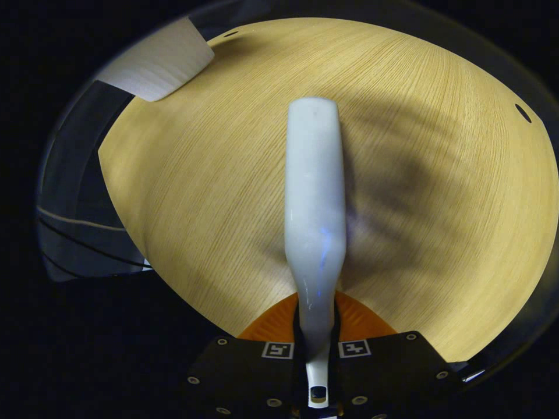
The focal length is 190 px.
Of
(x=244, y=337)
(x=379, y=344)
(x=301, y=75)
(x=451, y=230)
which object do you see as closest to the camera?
(x=379, y=344)

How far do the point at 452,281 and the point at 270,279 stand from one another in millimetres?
179

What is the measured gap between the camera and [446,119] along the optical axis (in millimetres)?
116

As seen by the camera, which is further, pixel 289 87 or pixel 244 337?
pixel 289 87

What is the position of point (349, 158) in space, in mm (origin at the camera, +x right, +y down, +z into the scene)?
(59, -51, 148)

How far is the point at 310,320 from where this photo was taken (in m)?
0.086

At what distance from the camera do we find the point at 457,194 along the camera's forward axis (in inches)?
4.51

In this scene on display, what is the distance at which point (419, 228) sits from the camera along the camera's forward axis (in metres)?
0.127

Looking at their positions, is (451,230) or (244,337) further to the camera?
(451,230)

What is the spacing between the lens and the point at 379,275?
135mm

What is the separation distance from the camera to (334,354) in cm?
5.6

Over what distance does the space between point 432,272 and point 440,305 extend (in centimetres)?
4.9

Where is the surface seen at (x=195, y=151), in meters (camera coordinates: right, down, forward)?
(-0.100, -0.076, 0.195)

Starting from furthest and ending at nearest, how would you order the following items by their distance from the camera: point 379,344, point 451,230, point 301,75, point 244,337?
point 301,75 > point 451,230 > point 244,337 > point 379,344

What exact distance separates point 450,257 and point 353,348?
14.1 centimetres

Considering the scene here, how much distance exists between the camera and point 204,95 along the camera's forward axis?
205mm

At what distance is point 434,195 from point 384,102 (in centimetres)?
11.9

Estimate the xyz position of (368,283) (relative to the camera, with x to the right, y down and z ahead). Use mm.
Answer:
(75, 74, 137)

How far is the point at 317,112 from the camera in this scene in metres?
0.098

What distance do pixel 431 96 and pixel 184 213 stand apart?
32.2cm

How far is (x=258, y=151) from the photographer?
0.170 metres

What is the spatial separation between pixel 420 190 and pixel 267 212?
13.8 centimetres
